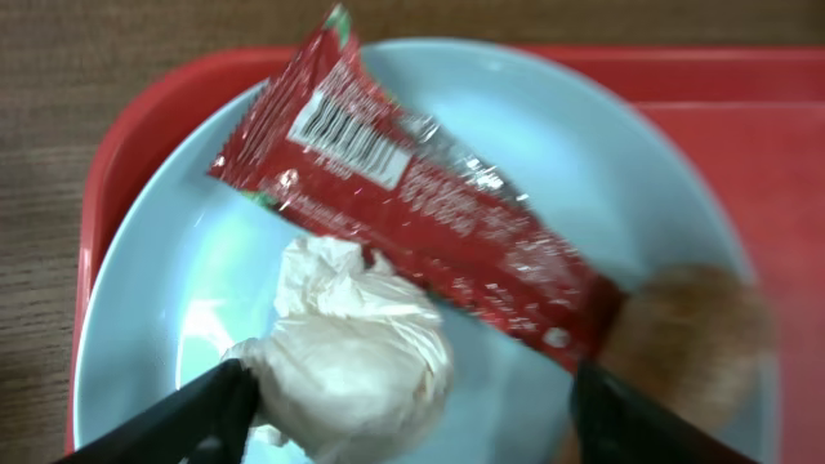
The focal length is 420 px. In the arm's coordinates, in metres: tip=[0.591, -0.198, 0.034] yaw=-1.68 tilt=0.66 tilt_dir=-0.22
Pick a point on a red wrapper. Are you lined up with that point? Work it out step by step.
Red wrapper: at (413, 205)
Going straight down, the gripper lands at: (409, 381)
Gap right in the picture: about 0.001 m
Gap up in the picture: about 0.044 m
Picture right, in the arm's axes = (cos(yaw), sin(yaw)) = (cos(-1.68), sin(-1.68)) = (-0.109, -0.994)
Picture up, in the arm's axes = (-sin(yaw), cos(yaw)) = (0.994, -0.109)
Move = gap right * picture right + gap up * picture up = 0.001 * (-0.109, -0.994) + 0.044 * (0.994, -0.109) = (0.044, -0.006) m
Target = tip + move = (0.591, -0.198) + (0.044, -0.006) = (0.635, -0.204) m
Distance to move = sqrt(0.044^2 + (-0.006)^2) = 0.044 m
Lined up (within 0.02 m)? 0.044 >= 0.02, so no
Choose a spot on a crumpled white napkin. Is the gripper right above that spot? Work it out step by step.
Crumpled white napkin: at (348, 355)
Going straight down, the gripper lands at: (409, 381)
Gap right in the picture: about -0.014 m
Gap up in the picture: about 0.007 m
Picture right, in the arm's axes = (cos(yaw), sin(yaw)) = (cos(-1.68), sin(-1.68)) = (-0.109, -0.994)
Picture up, in the arm's axes = (-sin(yaw), cos(yaw)) = (0.994, -0.109)
Move = gap right * picture right + gap up * picture up = -0.014 * (-0.109, -0.994) + 0.007 * (0.994, -0.109) = (0.008, 0.013) m
Target = tip + move = (0.591, -0.198) + (0.008, 0.013) = (0.599, -0.185) m
Distance to move = sqrt(0.008^2 + 0.013^2) = 0.015 m
Lined up (within 0.02 m)? 0.015 < 0.02, so yes
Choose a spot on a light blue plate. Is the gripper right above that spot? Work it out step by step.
Light blue plate: at (169, 258)
Going straight down, the gripper lands at: (409, 381)
Gap right in the picture: about -0.068 m
Gap up in the picture: about 0.031 m
Picture right, in the arm's axes = (cos(yaw), sin(yaw)) = (cos(-1.68), sin(-1.68)) = (-0.109, -0.994)
Picture up, in the arm's axes = (-sin(yaw), cos(yaw)) = (0.994, -0.109)
Move = gap right * picture right + gap up * picture up = -0.068 * (-0.109, -0.994) + 0.031 * (0.994, -0.109) = (0.038, 0.064) m
Target = tip + move = (0.591, -0.198) + (0.038, 0.064) = (0.629, -0.134) m
Distance to move = sqrt(0.038^2 + 0.064^2) = 0.074 m
Lined up (within 0.02 m)? 0.074 >= 0.02, so no
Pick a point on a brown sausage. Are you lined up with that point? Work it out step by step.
Brown sausage: at (691, 342)
Going straight down, the gripper lands at: (409, 381)
Gap right in the picture: about 0.070 m
Gap up in the picture: about 0.009 m
Picture right, in the arm's axes = (cos(yaw), sin(yaw)) = (cos(-1.68), sin(-1.68)) = (-0.109, -0.994)
Picture up, in the arm's axes = (-sin(yaw), cos(yaw)) = (0.994, -0.109)
Move = gap right * picture right + gap up * picture up = 0.070 * (-0.109, -0.994) + 0.009 * (0.994, -0.109) = (0.001, -0.071) m
Target = tip + move = (0.591, -0.198) + (0.001, -0.071) = (0.592, -0.269) m
Distance to move = sqrt(0.001^2 + (-0.071)^2) = 0.071 m
Lined up (within 0.02 m)? 0.071 >= 0.02, so no
